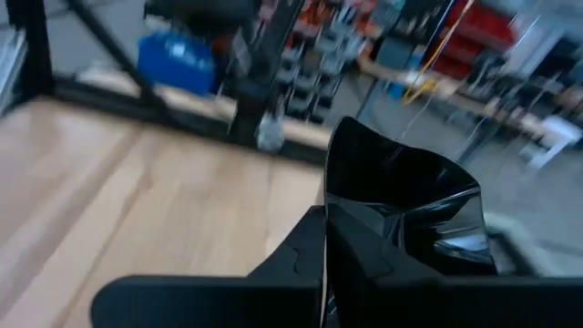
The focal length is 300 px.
Prompt: distance camera the spot at (x=248, y=218)
I need it in cm.
Response: Roughly 44.4 cm

Prompt: Estimate the distance that separates the spot at (x=322, y=232) and the spot at (x=314, y=191). I need it in cm.
Response: Roughly 47.2 cm

Prompt: Any idea how far the spot at (x=194, y=310) is from the spot at (x=316, y=179) (cm)?
Response: Roughly 55.2 cm

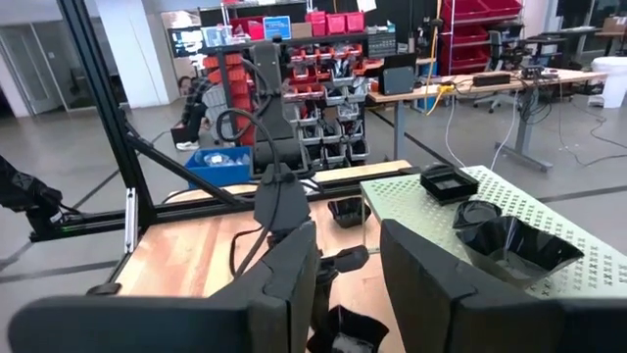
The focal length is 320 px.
Prompt: distance camera the spot at (x=170, y=88)
I need it in cm.
Response: Roughly 526.2 cm

Prompt: Estimate the distance that separates the spot at (x=170, y=88) and the spot at (x=606, y=292). I need it in cm.
Response: Roughly 585.7 cm

Prompt: Any idea how far the spot at (x=593, y=77) is from the spot at (x=80, y=233) (cm)?
Response: Roughly 317.6 cm

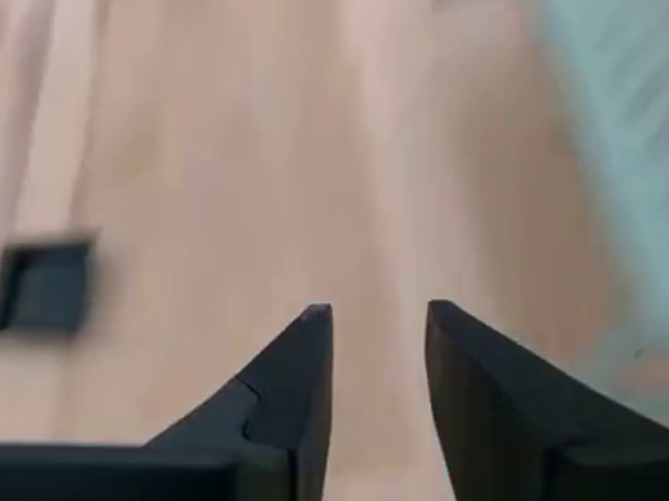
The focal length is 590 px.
Prompt: distance camera the spot at (x=166, y=175)
I need it in cm.
Response: Roughly 37.5 cm

Prompt: Estimate the distance that separates the spot at (x=33, y=282) and the spot at (x=299, y=334). I need it in cm.
Response: Roughly 30.8 cm

Prompt: Any idea how far the spot at (x=439, y=275) is from the spot at (x=73, y=260) (cm)?
Response: Roughly 21.5 cm

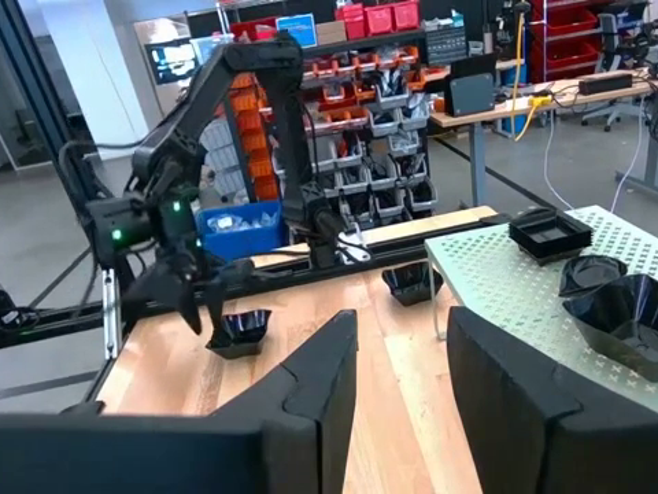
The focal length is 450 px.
Prompt: distance camera the spot at (x=233, y=124)
I need it in cm.
Response: Roughly 255.4 cm

Prompt: Estimate the distance that separates the spot at (x=549, y=185) and the spot at (x=395, y=163). I need it in cm.
Response: Roughly 141.7 cm

Prompt: Any idea how far the spot at (x=283, y=303) is from the spot at (x=351, y=104) (cm)?
Response: Roughly 167.1 cm

